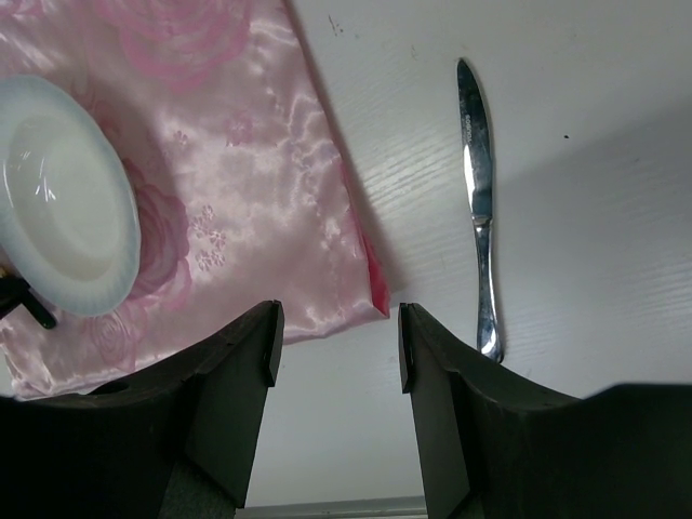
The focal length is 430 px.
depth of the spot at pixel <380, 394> 32.5cm
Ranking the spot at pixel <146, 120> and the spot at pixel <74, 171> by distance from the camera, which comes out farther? The spot at pixel <74, 171>
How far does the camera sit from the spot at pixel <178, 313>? 38.3cm
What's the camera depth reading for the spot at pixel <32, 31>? 35.2cm
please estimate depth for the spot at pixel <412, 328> 12.8cm
